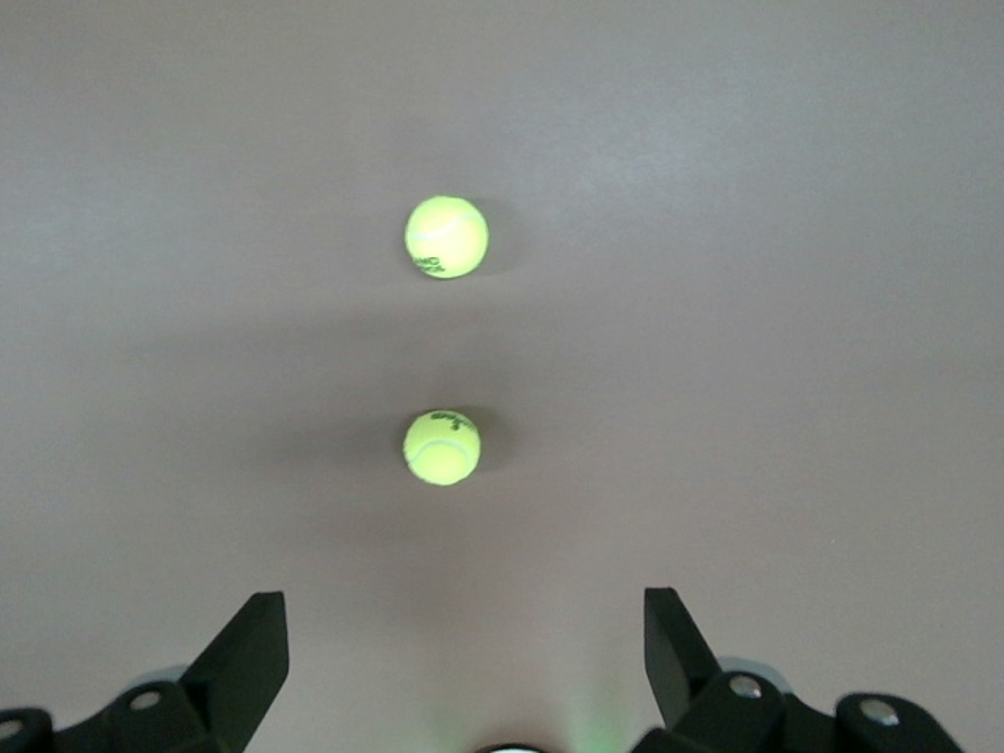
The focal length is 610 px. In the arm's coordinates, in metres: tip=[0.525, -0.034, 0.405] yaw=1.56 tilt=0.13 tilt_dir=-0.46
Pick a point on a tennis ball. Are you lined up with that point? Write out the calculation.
Tennis ball: at (447, 228)
Spot straight below the gripper: (514, 340)
Gap right in the picture ~ -0.049 m
Gap up in the picture ~ 0.101 m
Picture right, in the arm's axes = (cos(yaw), sin(yaw)) = (cos(1.56), sin(1.56)) = (0.011, 1.000)
Picture up, in the arm's axes = (-sin(yaw), cos(yaw)) = (-1.000, 0.011)
Move = gap right * picture right + gap up * picture up = -0.049 * (0.011, 1.000) + 0.101 * (-1.000, 0.011) = (-0.102, -0.048) m
New position = tip + move = (0.525, -0.034) + (-0.102, -0.048) = (0.423, -0.082) m
Distance to move = sqrt((-0.102)**2 + (-0.048)**2) = 0.113 m
Lined up (within 0.02 m)? 0.113 >= 0.02, so no
